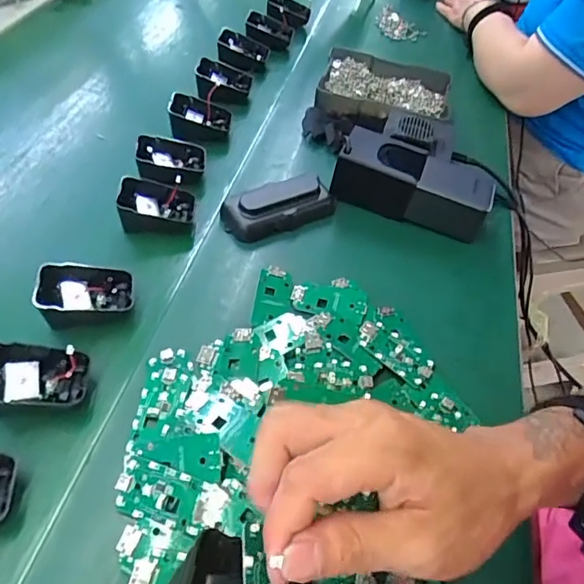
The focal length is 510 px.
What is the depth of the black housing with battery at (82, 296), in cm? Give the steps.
Edges: (32, 296), (134, 296)
Physical span ≈ 8.1 cm
Span in pixels = 134 − 32 = 102 px
Distance = focal length × physical span / span in pixels = 510 × 8.1 / 102 = 40.5 cm
